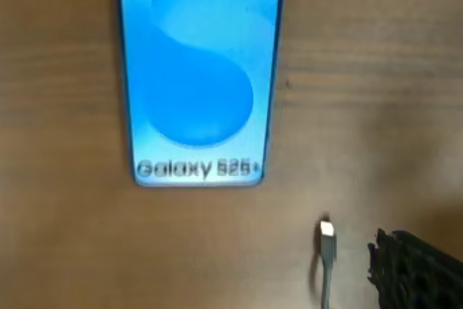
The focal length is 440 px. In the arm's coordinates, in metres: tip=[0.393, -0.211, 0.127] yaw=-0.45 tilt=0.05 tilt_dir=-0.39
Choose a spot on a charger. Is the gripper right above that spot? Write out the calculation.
Charger: pixel (326, 243)
Spot straight below the gripper: (168, 49)
Offset right in the image ≈ 0.101 m
Offset up in the image ≈ -0.134 m
Image right, in the arm's axes = (cos(yaw), sin(yaw)) = (cos(-0.45), sin(-0.45)) = (0.900, -0.435)
Image up, in the arm's axes = (-sin(yaw), cos(yaw)) = (0.435, 0.900)
Move = offset right × image right + offset up × image up = 0.101 × (0.900, -0.435) + (-0.134) × (0.435, 0.900) = (0.033, -0.165) m
Target = tip + move = (0.393, -0.211) + (0.033, -0.165) = (0.426, -0.376) m
Distance to move = √(0.033² + (-0.165)²) = 0.168 m
Lined up (within 0.02 m)? 0.168 ≥ 0.02, so no
